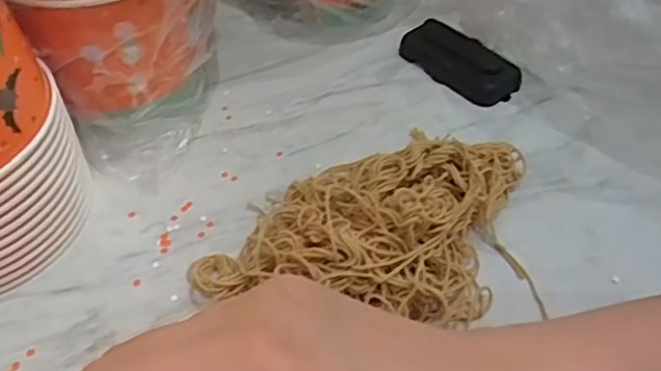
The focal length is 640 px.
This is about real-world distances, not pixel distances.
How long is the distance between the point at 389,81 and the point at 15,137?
316mm

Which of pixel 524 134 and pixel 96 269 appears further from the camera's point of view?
pixel 524 134

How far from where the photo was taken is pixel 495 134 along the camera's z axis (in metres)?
0.52

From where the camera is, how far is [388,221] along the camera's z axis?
1.277ft

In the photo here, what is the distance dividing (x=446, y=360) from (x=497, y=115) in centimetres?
37.0

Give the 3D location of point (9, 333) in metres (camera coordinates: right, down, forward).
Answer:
(-0.203, 0.093, 0.396)

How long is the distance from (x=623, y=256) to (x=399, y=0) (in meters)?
0.35

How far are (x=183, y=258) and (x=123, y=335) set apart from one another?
0.215ft

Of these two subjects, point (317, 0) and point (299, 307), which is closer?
point (299, 307)

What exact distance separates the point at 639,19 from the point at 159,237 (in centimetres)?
38.2

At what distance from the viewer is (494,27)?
52.1 cm

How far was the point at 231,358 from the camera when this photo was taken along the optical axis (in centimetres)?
15.7

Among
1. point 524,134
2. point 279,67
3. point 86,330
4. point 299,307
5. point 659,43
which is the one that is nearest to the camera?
point 299,307

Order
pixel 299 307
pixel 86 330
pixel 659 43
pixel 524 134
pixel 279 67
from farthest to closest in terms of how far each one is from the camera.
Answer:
1. pixel 279 67
2. pixel 524 134
3. pixel 659 43
4. pixel 86 330
5. pixel 299 307

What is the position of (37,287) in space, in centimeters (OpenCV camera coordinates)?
(-19.6, 6.8, 41.8)

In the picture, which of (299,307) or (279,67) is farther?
(279,67)

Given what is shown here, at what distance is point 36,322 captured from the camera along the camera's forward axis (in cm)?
40.2

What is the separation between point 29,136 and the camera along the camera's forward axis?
0.38 m

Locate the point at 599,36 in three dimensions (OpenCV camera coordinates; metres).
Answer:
(0.207, -0.115, 0.499)

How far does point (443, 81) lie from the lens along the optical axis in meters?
0.56

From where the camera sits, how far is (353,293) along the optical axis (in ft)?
1.27

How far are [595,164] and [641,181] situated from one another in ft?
0.11

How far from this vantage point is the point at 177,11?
45.1 cm
